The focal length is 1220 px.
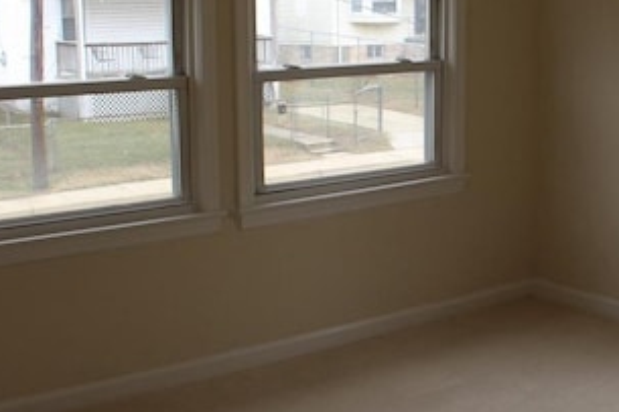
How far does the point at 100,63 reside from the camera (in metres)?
4.39

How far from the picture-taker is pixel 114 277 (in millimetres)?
4464

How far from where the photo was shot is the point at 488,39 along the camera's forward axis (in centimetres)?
539

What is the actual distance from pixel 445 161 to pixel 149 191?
1449 millimetres

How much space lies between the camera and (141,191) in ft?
15.1

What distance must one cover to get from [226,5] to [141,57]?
0.37 metres

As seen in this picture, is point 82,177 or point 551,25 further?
point 551,25

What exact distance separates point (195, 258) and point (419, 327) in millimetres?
1161

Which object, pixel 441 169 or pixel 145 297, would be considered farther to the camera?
pixel 441 169

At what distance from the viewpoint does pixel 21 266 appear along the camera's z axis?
168 inches

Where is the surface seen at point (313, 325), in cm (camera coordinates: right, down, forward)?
(2, 49, 501)

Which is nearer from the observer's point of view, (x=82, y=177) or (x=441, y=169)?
(x=82, y=177)

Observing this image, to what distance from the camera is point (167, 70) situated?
15.0 ft

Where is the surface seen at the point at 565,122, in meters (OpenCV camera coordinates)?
(1.17, -0.38, 5.49)

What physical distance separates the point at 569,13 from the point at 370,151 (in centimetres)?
111

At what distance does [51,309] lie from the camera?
14.2 ft

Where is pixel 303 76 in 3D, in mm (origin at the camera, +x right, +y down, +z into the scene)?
(-23, -519, 4889)

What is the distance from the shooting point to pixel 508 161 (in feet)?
18.3

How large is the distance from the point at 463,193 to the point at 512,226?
1.21 feet

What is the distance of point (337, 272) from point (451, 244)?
66 centimetres

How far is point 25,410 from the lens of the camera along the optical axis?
4.32 metres
